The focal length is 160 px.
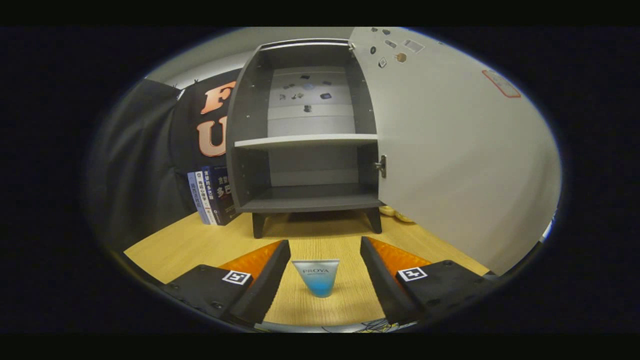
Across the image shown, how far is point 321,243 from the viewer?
392 millimetres

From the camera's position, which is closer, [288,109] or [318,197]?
[318,197]

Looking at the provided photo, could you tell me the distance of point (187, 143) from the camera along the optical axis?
32.89 inches

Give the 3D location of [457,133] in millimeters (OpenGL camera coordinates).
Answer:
(175, 79, -149)

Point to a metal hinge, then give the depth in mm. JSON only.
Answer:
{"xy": [382, 166], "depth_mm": 394}

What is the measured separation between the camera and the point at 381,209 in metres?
0.559

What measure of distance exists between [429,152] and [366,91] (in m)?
0.353

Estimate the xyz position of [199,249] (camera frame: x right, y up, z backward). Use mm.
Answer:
(-364, -212, -342)

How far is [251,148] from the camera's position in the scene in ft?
1.533

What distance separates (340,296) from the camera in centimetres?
20.9

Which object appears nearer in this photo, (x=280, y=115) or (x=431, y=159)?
(x=431, y=159)

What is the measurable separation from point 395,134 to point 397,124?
2.8cm

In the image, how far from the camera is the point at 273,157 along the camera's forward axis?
0.678 meters

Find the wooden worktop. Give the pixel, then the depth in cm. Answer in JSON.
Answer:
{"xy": [200, 240], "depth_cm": 39.1}

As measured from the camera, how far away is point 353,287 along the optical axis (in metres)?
0.228

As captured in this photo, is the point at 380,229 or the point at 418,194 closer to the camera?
the point at 418,194

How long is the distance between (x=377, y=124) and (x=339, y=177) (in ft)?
1.199

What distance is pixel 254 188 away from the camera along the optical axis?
51.4 cm

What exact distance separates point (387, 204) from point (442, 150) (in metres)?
0.239
